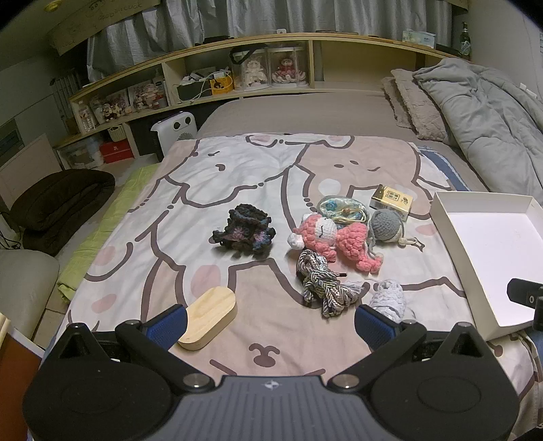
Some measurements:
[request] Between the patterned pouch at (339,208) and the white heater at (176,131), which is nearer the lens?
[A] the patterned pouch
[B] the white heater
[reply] A
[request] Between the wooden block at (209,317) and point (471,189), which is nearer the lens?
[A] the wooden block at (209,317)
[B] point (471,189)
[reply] A
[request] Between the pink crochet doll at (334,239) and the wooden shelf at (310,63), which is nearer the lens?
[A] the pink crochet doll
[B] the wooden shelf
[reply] A
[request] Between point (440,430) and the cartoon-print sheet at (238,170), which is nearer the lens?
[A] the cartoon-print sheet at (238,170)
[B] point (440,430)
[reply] B
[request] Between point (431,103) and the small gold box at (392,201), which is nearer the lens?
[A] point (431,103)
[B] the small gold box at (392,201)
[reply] B
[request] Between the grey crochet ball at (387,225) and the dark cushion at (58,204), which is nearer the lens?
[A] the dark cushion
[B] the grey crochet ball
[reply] B
